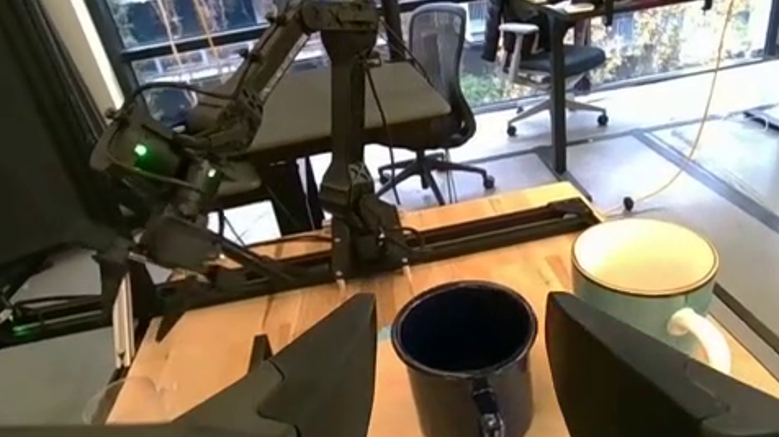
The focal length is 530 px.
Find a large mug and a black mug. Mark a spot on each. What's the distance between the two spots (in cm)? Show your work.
Large mug: pixel (645, 262), depth ≈ 35.7 cm
Black mug: pixel (463, 331), depth ≈ 42.1 cm
Gap across the image ≈ 13.1 cm
Depth gap = 42.1 - 35.7 = 6.4 cm
Straight-line distance = sqrt(gap across the image^2 + depth gap^2) = sqrt(13.1^2 + 6.4^2) = 14.6 cm
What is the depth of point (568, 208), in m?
0.955
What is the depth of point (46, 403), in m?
1.995
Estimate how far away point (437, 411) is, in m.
0.362
